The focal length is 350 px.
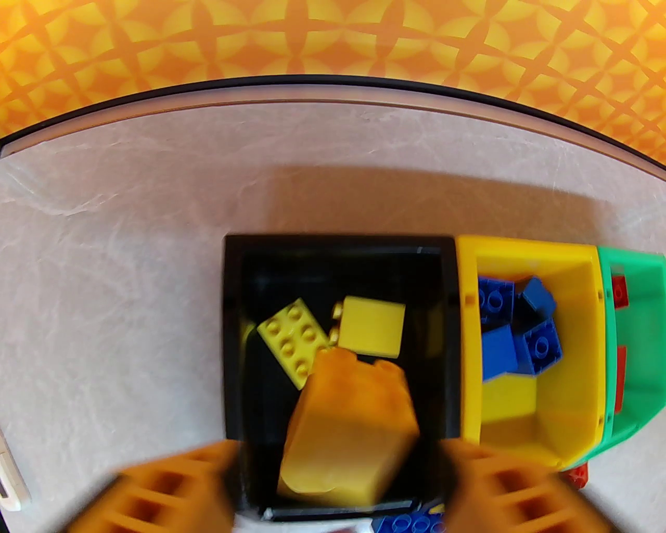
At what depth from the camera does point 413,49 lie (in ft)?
0.823

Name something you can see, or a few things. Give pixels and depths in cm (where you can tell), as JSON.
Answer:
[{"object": "black bin", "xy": [234, 333], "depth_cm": 16.1}, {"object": "blurred yellow brick", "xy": [348, 427]}]

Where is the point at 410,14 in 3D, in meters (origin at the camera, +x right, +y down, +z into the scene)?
(0.063, -0.211, 0.210)

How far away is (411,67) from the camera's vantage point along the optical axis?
0.904ft

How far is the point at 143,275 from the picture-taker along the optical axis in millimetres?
238

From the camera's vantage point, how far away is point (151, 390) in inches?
8.84

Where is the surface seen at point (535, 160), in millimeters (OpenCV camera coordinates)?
(202, -118, 286)

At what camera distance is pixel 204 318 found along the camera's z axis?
237 millimetres

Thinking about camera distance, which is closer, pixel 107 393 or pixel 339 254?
pixel 339 254

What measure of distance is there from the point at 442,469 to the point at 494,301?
0.177m

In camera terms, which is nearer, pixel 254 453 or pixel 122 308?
pixel 254 453

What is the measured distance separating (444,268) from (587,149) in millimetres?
308

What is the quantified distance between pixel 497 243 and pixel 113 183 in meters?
0.297

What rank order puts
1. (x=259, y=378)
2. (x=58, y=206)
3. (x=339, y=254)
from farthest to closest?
(x=58, y=206)
(x=259, y=378)
(x=339, y=254)

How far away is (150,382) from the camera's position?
0.740ft

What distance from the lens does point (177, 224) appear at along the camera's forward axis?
9.73 inches

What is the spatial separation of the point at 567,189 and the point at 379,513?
337 mm

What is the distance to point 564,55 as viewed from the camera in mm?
215
